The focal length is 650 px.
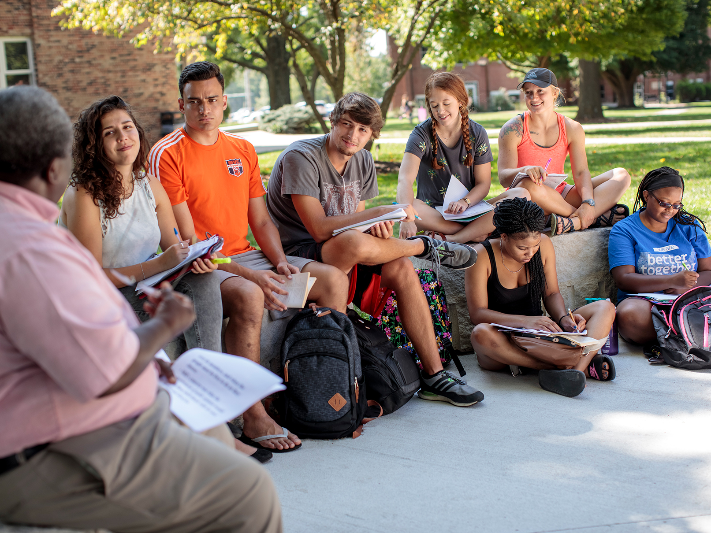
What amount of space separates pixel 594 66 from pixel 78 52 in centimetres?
1990

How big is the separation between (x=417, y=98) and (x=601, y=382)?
44.5 metres

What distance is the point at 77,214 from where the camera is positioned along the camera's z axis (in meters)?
3.18

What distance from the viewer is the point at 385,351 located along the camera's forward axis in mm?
3788

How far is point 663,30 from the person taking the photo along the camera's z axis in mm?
21867

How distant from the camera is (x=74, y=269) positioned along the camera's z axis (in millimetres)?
1515

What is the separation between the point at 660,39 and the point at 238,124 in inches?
1063

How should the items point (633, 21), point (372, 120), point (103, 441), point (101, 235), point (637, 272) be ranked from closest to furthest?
1. point (103, 441)
2. point (101, 235)
3. point (372, 120)
4. point (637, 272)
5. point (633, 21)

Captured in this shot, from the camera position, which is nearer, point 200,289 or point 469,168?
point 200,289

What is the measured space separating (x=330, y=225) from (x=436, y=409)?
1.25m

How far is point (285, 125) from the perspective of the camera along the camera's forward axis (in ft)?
88.2

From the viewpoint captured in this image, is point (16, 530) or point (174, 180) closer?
point (16, 530)

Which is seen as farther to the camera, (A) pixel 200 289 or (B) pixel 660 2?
(B) pixel 660 2

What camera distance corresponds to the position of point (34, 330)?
4.81ft

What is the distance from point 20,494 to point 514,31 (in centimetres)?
1683

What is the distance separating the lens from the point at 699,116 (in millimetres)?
25213

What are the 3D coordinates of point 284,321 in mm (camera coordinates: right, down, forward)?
(-411, 319, 3782)

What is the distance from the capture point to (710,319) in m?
4.09

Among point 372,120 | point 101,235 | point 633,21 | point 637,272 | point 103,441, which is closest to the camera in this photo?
point 103,441

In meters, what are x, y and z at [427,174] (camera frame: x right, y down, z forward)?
(0.57, -0.72, 5.10)

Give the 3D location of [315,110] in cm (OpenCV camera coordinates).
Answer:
(-81, -317, 1324)

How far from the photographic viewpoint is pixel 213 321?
3.28 meters

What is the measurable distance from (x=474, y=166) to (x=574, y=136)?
90 cm
